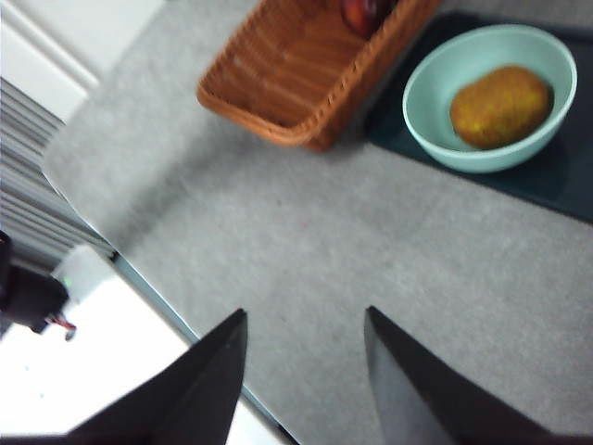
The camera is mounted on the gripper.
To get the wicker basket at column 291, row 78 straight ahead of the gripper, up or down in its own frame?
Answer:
You'd move up.
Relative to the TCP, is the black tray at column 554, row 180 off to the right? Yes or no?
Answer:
Yes.
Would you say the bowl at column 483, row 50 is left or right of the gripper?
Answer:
Looks like right.
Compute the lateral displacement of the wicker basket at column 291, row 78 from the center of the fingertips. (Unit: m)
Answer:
Something like 0.015 m to the left.
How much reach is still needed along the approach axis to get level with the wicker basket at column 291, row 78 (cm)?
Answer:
Looks like 42.2 cm.
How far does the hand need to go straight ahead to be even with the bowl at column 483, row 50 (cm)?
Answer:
Something like 27.0 cm.
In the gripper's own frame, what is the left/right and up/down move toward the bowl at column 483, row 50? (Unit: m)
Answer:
The gripper should go 0.148 m to the right and 0.078 m up.
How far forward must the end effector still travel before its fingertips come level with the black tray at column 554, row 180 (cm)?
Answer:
About 20.2 cm along the axis.
